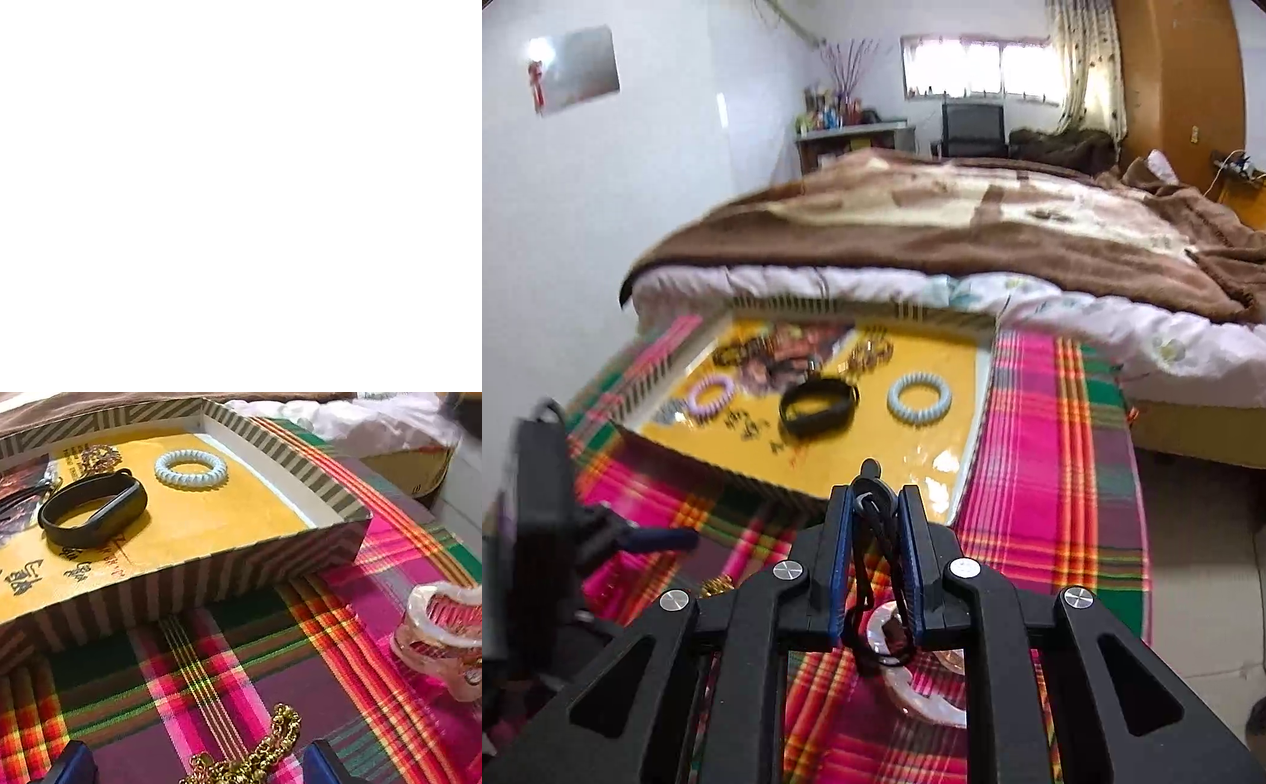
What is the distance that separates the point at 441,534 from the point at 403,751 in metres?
0.203

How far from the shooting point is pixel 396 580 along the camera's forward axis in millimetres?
200

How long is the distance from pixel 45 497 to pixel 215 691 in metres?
0.186

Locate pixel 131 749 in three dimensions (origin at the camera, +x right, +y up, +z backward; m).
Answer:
(-0.040, -0.058, -0.111)

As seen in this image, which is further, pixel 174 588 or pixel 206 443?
pixel 206 443

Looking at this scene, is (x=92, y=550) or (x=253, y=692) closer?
(x=253, y=692)

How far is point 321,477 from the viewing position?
0.680 ft

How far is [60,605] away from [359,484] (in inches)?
10.38

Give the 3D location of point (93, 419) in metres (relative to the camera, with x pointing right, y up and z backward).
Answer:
(-0.127, 0.162, -0.269)

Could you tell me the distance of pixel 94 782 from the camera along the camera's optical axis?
0.099 meters

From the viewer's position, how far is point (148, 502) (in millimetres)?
214

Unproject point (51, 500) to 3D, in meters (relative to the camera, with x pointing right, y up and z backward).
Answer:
(-0.112, 0.058, -0.183)

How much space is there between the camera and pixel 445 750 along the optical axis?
0.125 m

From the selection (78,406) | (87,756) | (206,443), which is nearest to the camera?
(87,756)

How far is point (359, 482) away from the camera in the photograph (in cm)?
28.9

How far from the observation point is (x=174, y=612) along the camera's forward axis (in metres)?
0.153

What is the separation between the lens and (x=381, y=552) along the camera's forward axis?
0.713 feet

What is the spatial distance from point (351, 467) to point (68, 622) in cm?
29.1

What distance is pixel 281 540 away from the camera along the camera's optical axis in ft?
0.492

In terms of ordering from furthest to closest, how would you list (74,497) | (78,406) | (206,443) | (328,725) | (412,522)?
(78,406) > (206,443) > (412,522) > (74,497) > (328,725)

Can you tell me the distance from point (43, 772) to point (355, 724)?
0.414 feet

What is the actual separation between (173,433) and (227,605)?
22.2 centimetres

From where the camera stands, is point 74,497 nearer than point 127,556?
No
